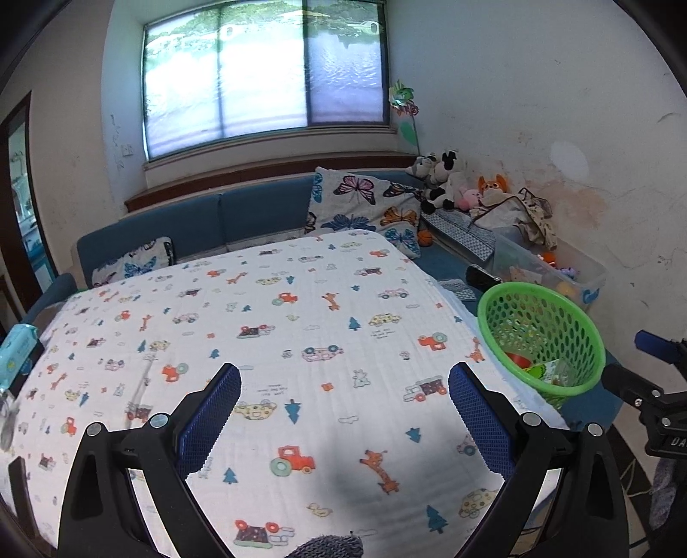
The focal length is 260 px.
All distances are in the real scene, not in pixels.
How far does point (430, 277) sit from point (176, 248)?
51.19 inches

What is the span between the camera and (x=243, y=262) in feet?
1.90

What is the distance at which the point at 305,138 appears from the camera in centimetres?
174.9

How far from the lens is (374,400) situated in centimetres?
27.9

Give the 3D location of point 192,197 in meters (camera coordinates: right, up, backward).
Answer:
(-0.835, 0.528, -1.232)

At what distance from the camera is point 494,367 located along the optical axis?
29.9 cm

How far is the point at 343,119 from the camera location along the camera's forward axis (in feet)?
5.99

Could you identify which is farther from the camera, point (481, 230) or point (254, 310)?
point (481, 230)

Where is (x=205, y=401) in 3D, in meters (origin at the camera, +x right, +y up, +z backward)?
(-0.048, -0.038, -0.077)

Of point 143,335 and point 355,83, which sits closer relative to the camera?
point 143,335

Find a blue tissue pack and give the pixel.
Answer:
(16, 350)

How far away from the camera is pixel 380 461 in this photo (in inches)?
8.50

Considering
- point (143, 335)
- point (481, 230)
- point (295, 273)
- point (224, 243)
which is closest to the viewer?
point (143, 335)

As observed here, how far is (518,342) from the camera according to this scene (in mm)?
493

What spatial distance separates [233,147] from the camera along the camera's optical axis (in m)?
1.63

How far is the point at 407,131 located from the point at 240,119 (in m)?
1.25

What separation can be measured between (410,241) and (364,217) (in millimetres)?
249

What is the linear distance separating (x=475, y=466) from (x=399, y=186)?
4.432 feet
